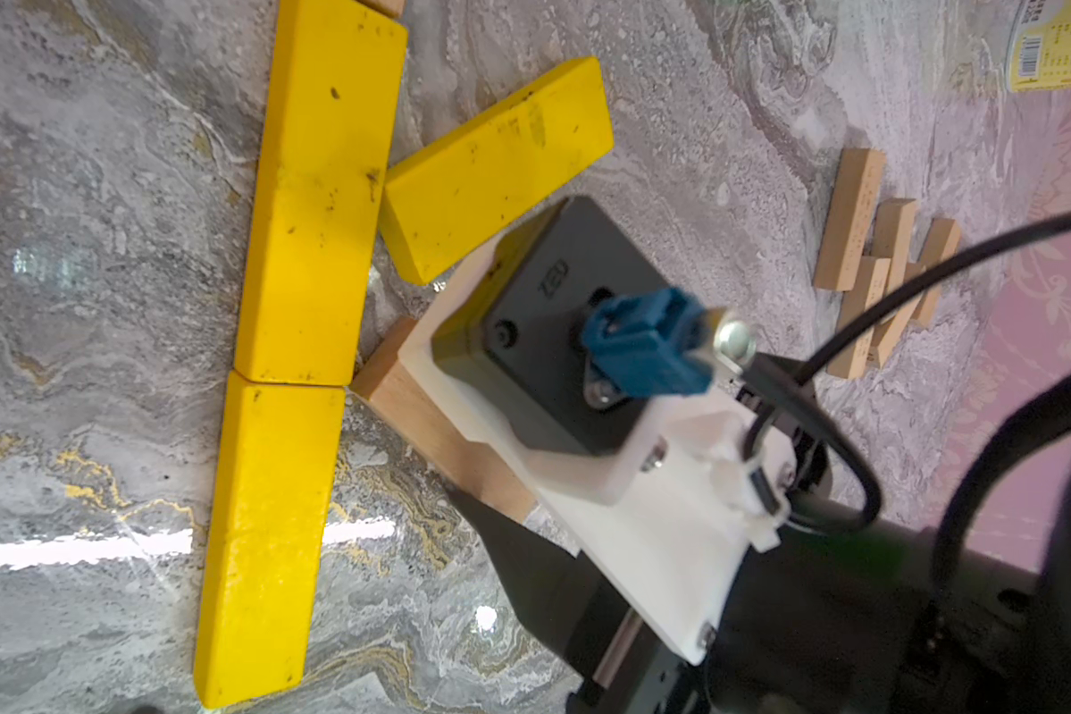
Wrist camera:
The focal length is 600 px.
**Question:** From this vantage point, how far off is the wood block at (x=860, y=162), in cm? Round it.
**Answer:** 34 centimeters.

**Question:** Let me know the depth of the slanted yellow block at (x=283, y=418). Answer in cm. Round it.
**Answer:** 16 centimeters.

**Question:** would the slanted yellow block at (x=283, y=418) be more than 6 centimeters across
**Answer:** No.

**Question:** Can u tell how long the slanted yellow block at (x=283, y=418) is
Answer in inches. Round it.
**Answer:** 4 inches.

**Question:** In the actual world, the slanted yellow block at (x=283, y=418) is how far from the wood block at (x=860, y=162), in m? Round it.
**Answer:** 0.35 meters.

